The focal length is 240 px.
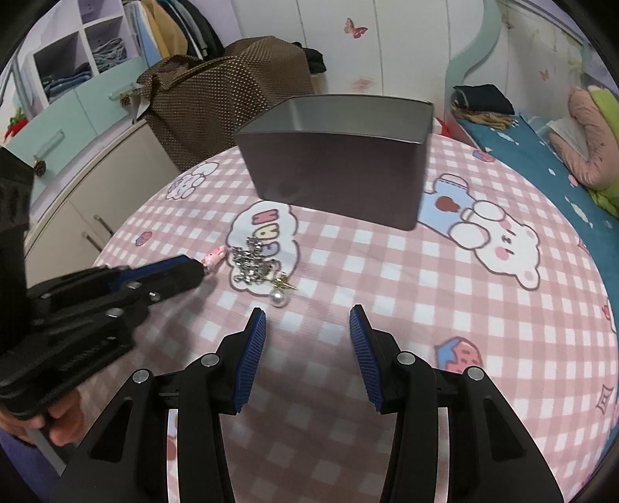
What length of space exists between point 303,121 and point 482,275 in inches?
6.40

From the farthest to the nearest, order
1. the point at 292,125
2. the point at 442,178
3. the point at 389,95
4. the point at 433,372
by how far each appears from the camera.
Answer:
1. the point at 389,95
2. the point at 442,178
3. the point at 292,125
4. the point at 433,372

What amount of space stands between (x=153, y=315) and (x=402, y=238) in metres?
0.195

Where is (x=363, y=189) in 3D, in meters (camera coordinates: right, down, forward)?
(0.039, -0.045, 0.152)

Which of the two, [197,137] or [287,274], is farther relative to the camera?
[197,137]

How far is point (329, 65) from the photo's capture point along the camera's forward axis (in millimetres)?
1017

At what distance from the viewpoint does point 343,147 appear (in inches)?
5.22

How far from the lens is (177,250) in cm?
19.8

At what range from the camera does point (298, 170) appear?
0.166m

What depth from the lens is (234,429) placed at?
101mm

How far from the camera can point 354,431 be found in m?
0.091

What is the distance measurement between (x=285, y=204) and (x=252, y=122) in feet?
0.260

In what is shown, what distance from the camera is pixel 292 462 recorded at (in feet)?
0.282

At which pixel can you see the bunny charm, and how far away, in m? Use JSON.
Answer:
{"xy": [215, 257], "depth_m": 0.172}

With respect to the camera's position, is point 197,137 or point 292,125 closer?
point 292,125

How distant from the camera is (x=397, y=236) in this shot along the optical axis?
158 mm

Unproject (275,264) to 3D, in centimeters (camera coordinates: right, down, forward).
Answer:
(-2.0, 0.4, 16.5)

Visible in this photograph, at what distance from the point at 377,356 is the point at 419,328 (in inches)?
2.01

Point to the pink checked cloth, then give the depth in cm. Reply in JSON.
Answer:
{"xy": [387, 271], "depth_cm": 14.3}
